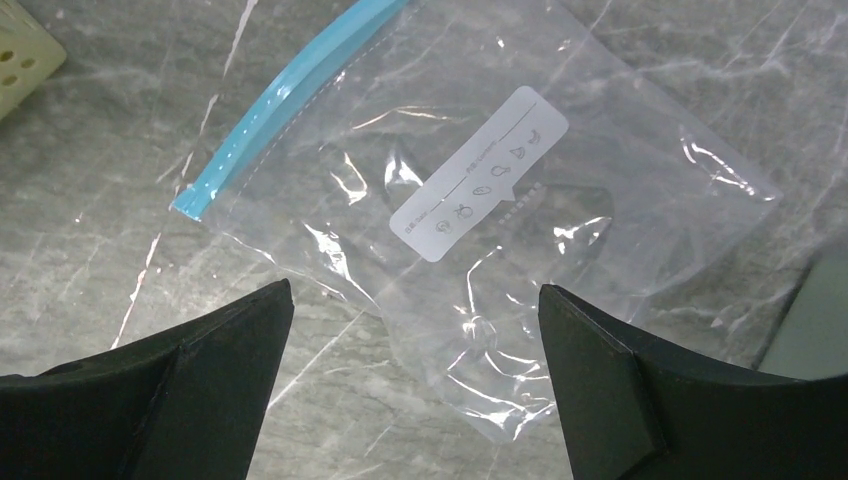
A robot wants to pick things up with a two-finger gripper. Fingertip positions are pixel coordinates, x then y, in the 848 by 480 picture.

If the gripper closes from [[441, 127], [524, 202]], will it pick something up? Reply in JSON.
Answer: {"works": true}

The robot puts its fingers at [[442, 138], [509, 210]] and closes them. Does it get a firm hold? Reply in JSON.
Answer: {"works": true}

